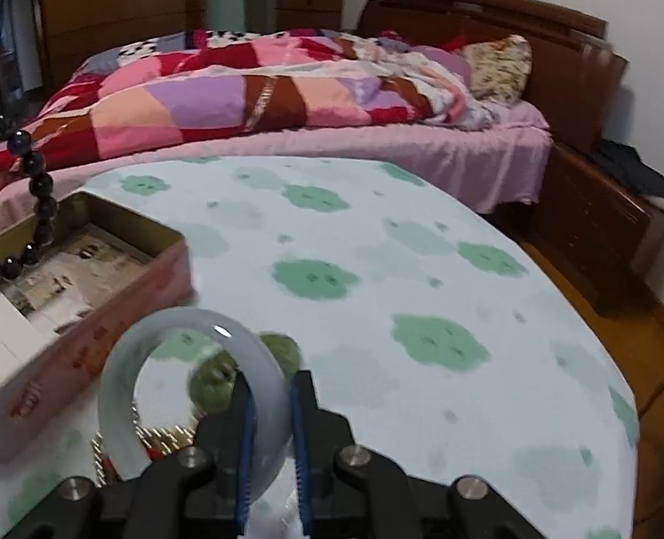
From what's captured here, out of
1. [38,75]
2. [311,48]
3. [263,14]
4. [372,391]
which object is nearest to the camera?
[372,391]

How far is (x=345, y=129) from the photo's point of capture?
103.2 centimetres

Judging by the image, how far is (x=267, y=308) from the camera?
267mm

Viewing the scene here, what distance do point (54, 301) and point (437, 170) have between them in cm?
110.9

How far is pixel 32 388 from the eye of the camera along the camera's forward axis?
150mm

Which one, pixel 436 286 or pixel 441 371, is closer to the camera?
pixel 441 371

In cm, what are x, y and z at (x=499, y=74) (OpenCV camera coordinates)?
(75.5, -83.2, 139.1)

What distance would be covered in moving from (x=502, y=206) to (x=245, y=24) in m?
3.313

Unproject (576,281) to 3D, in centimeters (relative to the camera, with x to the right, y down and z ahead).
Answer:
(99.7, 3.5, 132.1)

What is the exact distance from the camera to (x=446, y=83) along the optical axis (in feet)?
4.053

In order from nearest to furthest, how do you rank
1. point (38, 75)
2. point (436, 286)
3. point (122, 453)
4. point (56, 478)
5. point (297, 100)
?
point (122, 453), point (56, 478), point (436, 286), point (297, 100), point (38, 75)

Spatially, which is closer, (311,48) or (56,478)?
(56,478)

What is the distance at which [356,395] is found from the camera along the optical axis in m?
0.219

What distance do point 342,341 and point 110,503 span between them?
7.80 inches

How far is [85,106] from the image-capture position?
0.889 metres

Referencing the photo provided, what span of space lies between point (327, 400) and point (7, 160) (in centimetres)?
96.1

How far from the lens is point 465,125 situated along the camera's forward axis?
1205 mm

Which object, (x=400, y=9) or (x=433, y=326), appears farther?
(x=400, y=9)

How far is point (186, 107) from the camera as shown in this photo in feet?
2.747

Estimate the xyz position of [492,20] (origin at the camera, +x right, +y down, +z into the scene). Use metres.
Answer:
(0.886, -1.268, 1.549)

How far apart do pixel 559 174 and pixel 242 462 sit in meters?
1.605

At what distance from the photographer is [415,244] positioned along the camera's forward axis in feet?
1.110

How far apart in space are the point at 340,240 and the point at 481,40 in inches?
72.88
